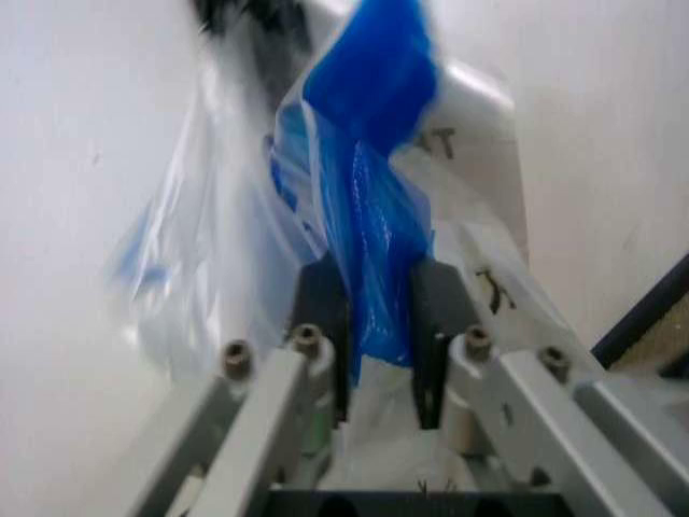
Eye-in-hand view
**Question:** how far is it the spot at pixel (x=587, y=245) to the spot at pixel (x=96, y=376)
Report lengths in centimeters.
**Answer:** Straight-line distance, the spot at pixel (x=587, y=245) to the spot at pixel (x=96, y=376): 54.0 centimetres.

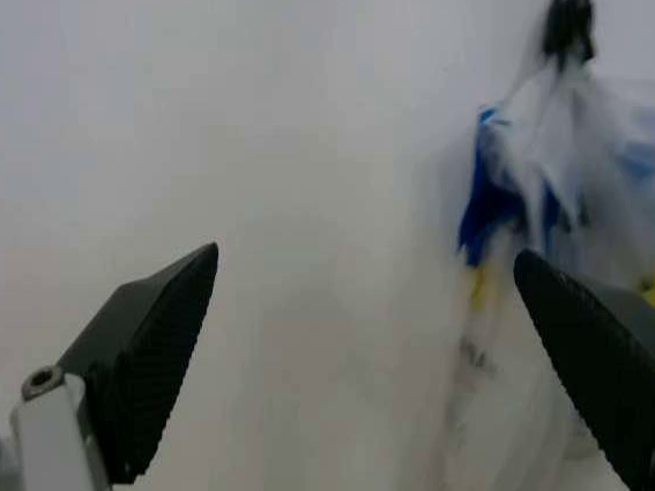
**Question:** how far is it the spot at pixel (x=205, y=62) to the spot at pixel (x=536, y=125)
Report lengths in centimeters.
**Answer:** Straight-line distance, the spot at pixel (x=205, y=62) to the spot at pixel (x=536, y=125): 33.2 centimetres.

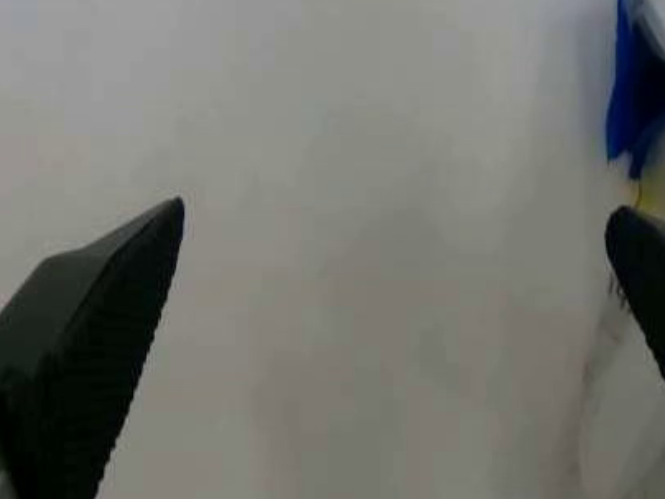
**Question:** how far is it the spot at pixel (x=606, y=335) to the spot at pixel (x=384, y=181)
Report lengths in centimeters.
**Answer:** Straight-line distance, the spot at pixel (x=606, y=335) to the spot at pixel (x=384, y=181): 21.4 centimetres.

